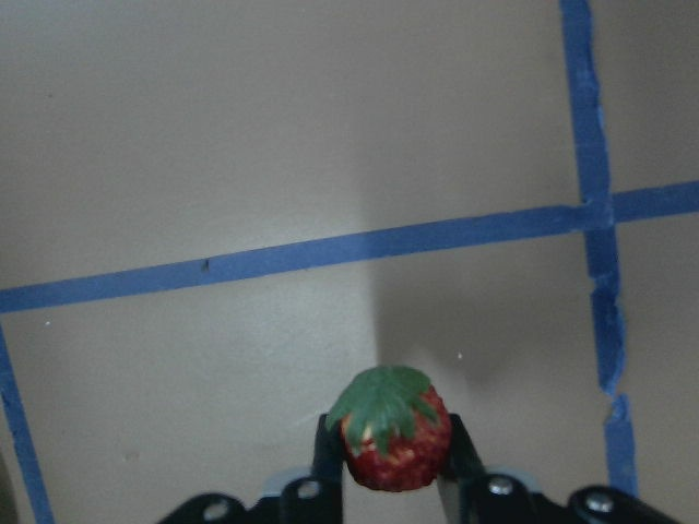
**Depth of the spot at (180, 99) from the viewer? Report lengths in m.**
~0.18 meters

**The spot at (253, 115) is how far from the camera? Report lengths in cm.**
~18 centimeters

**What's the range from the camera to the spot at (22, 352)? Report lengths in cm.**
~21 centimeters

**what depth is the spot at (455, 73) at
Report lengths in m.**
~0.16 meters

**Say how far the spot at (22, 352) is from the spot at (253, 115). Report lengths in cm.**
~14 centimeters

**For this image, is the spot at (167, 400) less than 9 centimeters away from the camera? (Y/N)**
N

